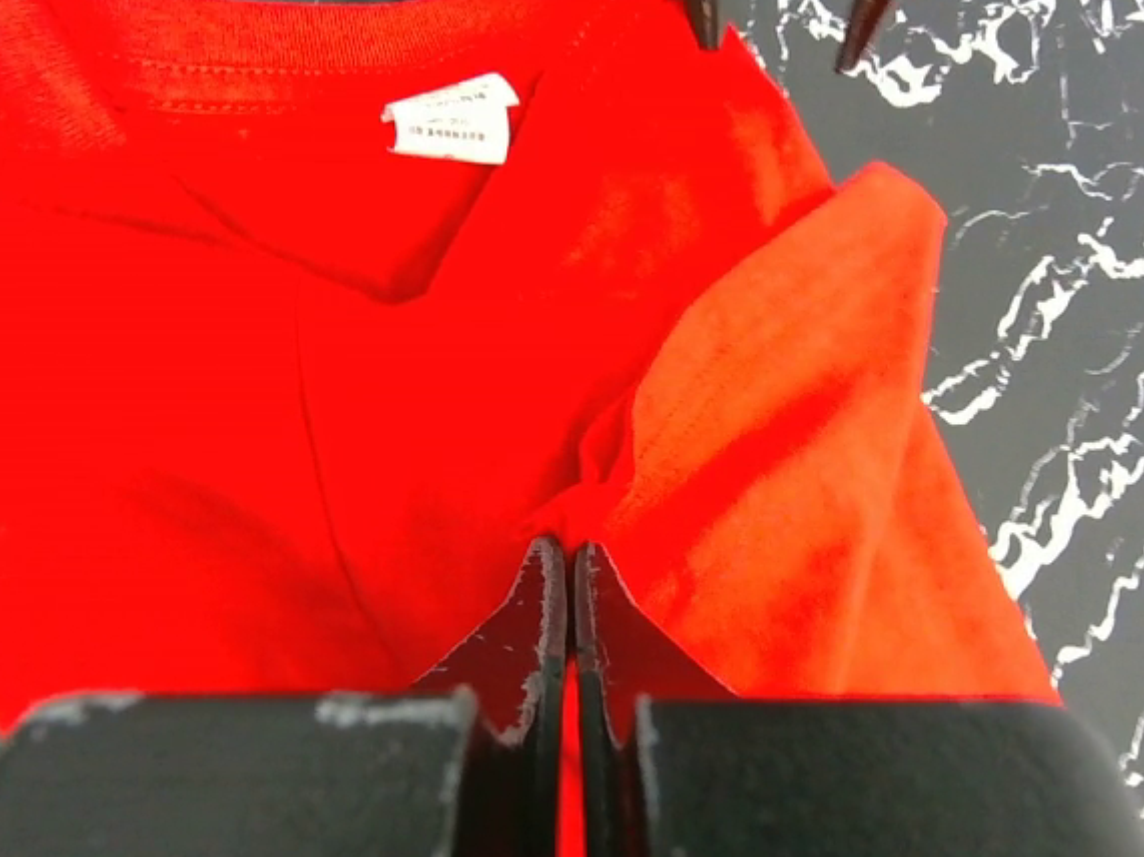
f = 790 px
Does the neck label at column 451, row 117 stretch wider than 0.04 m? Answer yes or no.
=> no
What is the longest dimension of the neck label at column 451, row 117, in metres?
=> I'd put the neck label at column 451, row 117 at 0.026 m.
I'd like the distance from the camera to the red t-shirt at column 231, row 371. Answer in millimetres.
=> The camera is 140 mm from the red t-shirt at column 231, row 371.
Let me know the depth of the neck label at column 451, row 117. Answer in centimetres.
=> Its depth is about 16.0 cm.
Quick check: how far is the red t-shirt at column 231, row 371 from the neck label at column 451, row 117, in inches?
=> I get 2.7 in.
